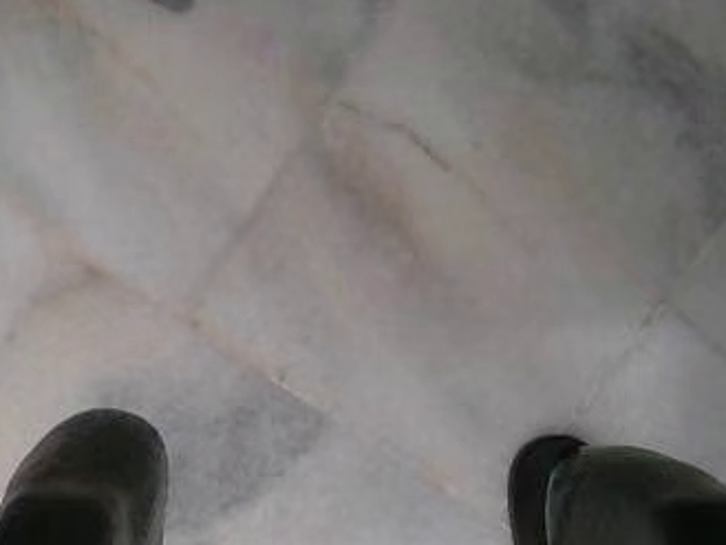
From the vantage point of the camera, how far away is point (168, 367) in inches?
26.73

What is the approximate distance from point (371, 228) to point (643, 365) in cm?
21.8

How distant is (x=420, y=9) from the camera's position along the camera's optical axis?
0.70 m

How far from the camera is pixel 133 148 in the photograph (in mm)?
707

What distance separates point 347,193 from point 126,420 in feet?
1.95

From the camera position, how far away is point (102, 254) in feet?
2.29

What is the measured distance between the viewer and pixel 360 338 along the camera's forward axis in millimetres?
669

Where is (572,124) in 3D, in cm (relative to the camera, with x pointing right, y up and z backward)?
(15.0, 10.5, -68.0)

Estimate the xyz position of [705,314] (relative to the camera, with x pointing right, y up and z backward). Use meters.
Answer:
(0.238, -0.031, -0.651)

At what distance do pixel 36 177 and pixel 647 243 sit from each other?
47.1cm

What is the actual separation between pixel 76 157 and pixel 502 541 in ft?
1.45

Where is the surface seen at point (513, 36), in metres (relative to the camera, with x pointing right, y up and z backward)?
(0.108, 0.172, -0.693)

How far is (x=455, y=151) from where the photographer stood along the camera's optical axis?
684mm

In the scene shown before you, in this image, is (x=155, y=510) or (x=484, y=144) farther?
(x=484, y=144)

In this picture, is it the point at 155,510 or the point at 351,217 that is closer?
the point at 155,510

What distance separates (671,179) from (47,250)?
475mm

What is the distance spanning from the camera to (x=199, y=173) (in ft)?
2.29

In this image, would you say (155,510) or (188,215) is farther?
(188,215)

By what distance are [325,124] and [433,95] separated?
0.08 meters

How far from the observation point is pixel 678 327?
651mm

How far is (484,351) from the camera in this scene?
0.66 metres
